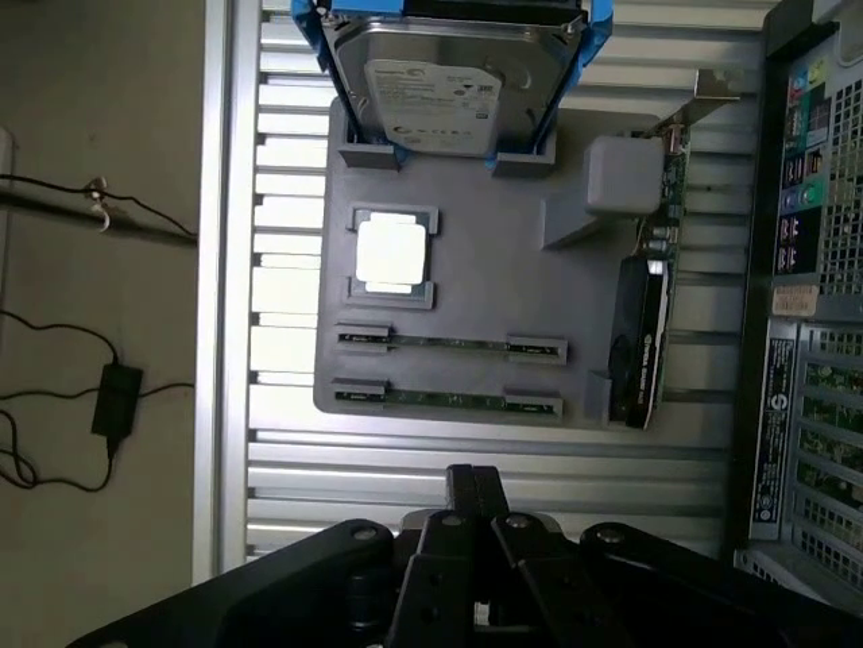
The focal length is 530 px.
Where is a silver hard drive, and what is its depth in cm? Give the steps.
Location: (451, 80)
Opposite edges: (342, 84), (566, 86)
Span in pixels = √((566 - 342)² + (86 - 84)²) = 224 px
Actual span ≈ 10.2 cm
Distance = focal length × actual span / span in pixels = 530 × 10.2 / 224 = 24.1 cm
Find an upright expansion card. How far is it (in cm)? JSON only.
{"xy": [645, 331], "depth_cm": 27.2}
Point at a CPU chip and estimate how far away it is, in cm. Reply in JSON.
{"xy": [394, 251], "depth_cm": 33.2}
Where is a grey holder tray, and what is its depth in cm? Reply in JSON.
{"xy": [473, 290], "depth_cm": 34.5}
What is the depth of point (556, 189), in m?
0.34
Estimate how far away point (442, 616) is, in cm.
7.4
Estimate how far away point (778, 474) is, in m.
0.34
